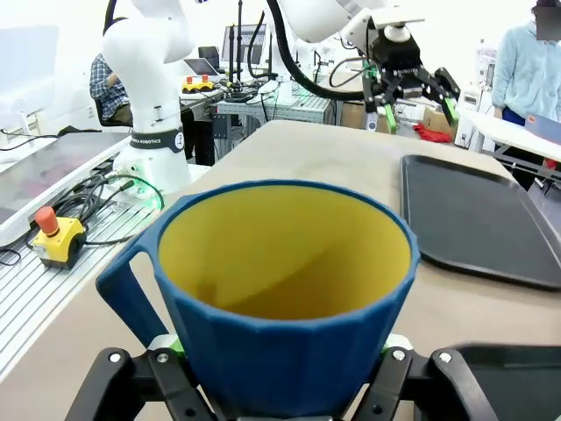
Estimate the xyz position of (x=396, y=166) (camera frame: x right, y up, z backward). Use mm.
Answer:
(214, 96, -557)

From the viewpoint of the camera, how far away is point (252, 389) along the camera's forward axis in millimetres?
73

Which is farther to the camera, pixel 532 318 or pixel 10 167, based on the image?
pixel 10 167

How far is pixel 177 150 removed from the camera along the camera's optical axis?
673mm

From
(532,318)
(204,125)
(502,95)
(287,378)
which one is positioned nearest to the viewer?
(287,378)

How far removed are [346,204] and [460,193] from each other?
0.452 metres

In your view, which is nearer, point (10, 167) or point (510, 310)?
point (510, 310)

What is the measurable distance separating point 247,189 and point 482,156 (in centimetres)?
77.6

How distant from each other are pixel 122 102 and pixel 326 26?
2.181m

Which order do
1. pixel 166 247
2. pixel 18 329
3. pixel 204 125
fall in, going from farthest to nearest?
pixel 204 125, pixel 18 329, pixel 166 247

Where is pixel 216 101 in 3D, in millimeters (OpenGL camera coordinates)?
(-384, 684, -1742)

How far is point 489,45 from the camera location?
3.274 meters

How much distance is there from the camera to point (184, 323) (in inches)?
2.77

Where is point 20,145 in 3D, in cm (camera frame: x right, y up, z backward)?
(-91.9, 25.7, -81.8)

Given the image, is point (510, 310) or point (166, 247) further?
point (510, 310)

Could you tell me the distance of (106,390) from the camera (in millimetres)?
76

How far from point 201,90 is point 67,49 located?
6.104 ft

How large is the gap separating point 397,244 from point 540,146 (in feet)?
4.528

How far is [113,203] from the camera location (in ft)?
2.155

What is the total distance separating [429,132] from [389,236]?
4309mm

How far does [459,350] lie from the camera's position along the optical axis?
205 mm

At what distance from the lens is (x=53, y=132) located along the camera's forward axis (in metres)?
2.320

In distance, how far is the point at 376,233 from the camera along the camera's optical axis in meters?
0.104
